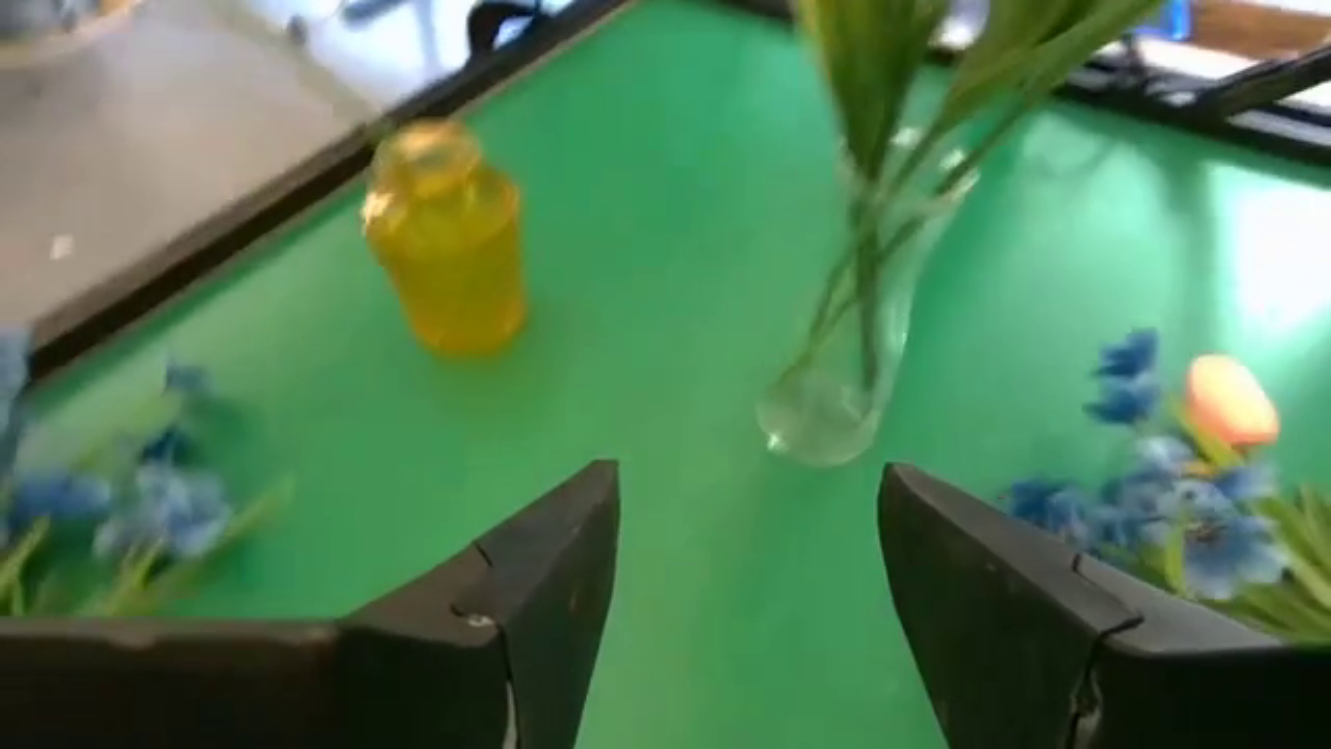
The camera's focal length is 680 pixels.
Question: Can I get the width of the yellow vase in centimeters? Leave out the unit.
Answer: 7.2

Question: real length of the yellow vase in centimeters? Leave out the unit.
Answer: 11.6

